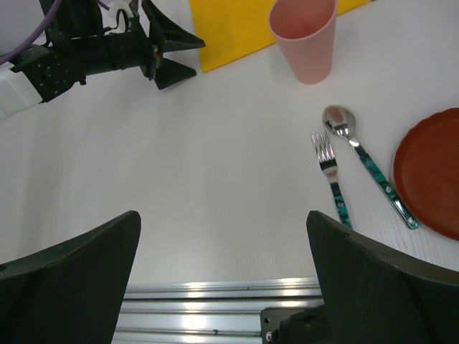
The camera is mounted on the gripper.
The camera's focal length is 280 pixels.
How far should the hand move laterally to line up with the spoon at (338, 118) (cm)? Roughly is fine.
Answer: 17 centimeters right.
Could you estimate how far the cup at (302, 24) is from the camera (cm)? Roughly is fine.
Answer: 41 centimeters.
By how much, and which way, is the plate at (426, 163) off to the side of the gripper (cm)? Roughly is fine.
Answer: 26 centimeters right.
The plate at (426, 163): how far in front of the fingers, along the direction the hand points (cm)? Roughly is fine.
Answer: 17 centimeters.
